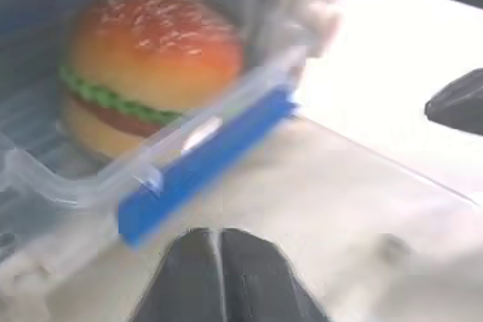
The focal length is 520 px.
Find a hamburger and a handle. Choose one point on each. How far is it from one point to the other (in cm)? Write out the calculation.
Hamburger: pixel (152, 52), depth ~ 25.0 cm
Handle: pixel (145, 209), depth ~ 23.2 cm
Gap across the image ~ 7.7 cm
Depth gap = 25.0 - 23.2 = 1.8 cm
Distance = sqrt(gap across the image**2 + depth gap**2) = sqrt(7.7**2 + 1.8**2) = 7.9 cm
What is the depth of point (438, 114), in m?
0.27
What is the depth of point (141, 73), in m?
0.25
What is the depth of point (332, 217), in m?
0.32
